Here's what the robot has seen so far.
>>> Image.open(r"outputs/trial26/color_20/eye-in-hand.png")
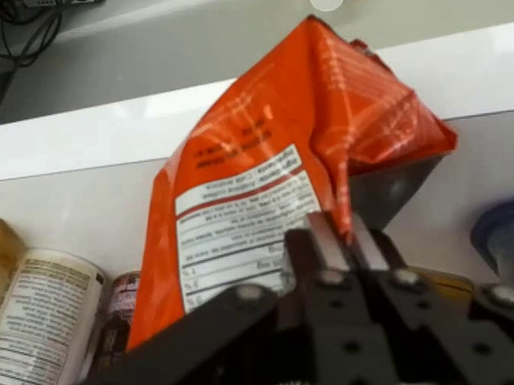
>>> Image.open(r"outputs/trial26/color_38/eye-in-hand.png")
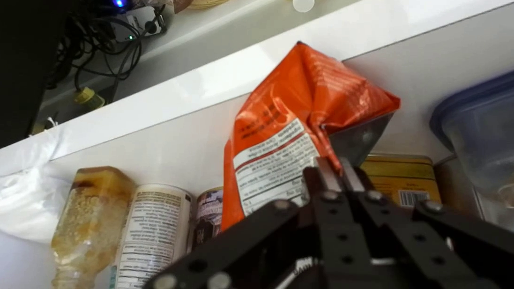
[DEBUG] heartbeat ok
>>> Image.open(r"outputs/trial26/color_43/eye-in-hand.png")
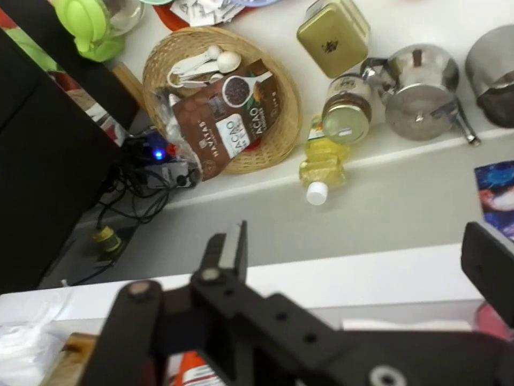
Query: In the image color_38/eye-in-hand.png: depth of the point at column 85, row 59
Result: 0.81 metres
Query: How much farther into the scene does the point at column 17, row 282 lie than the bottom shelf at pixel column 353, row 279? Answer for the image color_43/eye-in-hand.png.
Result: 0.28 metres
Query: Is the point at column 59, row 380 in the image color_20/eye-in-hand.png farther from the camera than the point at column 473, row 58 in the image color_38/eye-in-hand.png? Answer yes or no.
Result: Yes
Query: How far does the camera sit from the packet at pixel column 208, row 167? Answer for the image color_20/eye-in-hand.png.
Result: 0.18 metres
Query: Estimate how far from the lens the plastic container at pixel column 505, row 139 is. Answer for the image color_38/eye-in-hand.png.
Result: 0.17 metres
